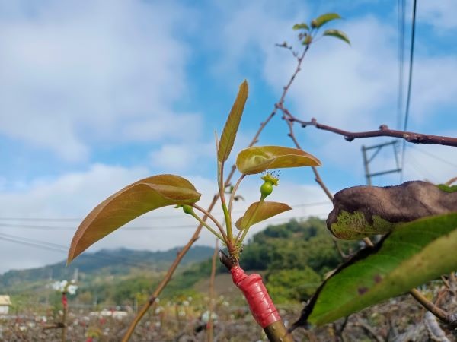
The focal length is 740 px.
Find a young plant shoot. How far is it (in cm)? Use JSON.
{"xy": [189, 206], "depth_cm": 42.0}
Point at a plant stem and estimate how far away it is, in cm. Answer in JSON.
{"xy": [225, 205], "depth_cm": 40.8}
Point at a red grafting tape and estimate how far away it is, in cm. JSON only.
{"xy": [256, 296], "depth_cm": 36.1}
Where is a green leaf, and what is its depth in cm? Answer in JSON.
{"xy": [131, 208], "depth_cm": 38.5}
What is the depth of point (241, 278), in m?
0.372
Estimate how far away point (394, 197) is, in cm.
36.4
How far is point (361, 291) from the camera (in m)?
0.294
